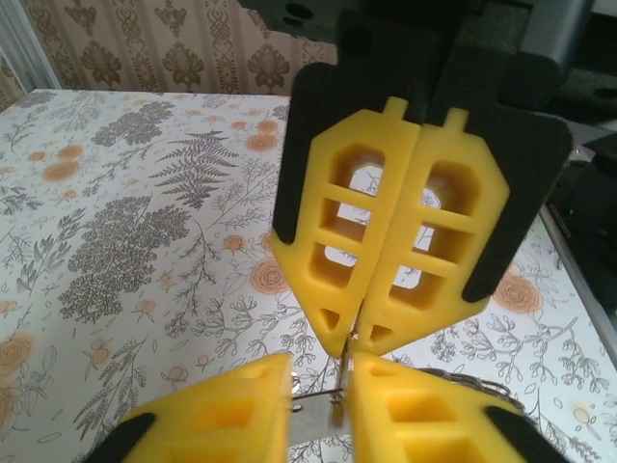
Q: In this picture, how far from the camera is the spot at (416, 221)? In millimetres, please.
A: approximately 77 millimetres
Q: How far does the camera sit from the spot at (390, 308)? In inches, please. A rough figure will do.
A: approximately 3 inches
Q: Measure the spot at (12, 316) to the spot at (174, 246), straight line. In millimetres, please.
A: approximately 135 millimetres
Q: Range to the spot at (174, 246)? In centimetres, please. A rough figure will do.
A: approximately 35 centimetres
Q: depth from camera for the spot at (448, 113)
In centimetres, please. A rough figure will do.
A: approximately 7 centimetres
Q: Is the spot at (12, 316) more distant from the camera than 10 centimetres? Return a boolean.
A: true
